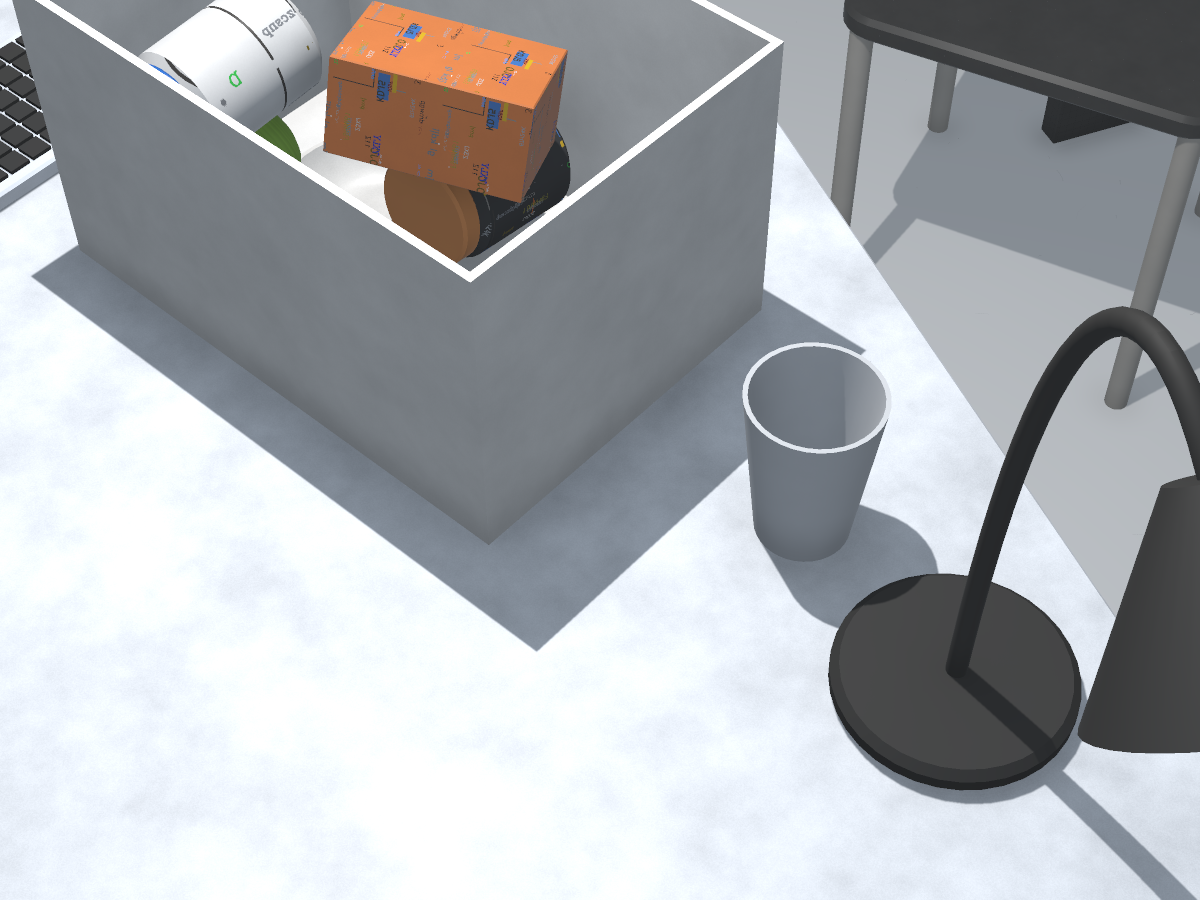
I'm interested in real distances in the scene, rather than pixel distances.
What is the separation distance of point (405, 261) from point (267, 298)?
172mm

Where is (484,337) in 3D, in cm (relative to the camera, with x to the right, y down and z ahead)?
(-6.1, -6.0, 108.4)

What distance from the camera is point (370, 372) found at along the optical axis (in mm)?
1184

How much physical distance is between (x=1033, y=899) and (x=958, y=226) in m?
1.741

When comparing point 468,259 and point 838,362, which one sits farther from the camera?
point 468,259

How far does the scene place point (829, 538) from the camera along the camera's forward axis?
1187 mm

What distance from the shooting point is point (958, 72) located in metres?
2.906

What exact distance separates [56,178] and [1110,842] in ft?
2.738

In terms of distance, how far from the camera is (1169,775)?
3.638ft

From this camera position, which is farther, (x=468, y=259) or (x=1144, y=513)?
(x=1144, y=513)

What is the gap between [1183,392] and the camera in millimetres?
791

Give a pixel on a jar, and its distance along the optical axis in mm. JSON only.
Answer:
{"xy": [242, 57], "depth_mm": 1239}

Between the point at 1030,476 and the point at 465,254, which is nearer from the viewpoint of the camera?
the point at 465,254

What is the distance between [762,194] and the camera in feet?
4.104

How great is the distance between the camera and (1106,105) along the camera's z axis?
2.175 metres

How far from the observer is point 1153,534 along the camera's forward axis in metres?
0.786

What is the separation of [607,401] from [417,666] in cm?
20.3

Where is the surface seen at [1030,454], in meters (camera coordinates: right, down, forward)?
(0.204, 0.002, 0.964)
